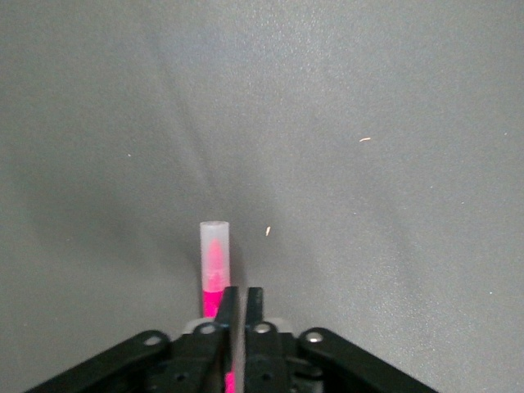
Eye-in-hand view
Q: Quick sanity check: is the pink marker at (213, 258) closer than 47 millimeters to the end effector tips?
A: yes
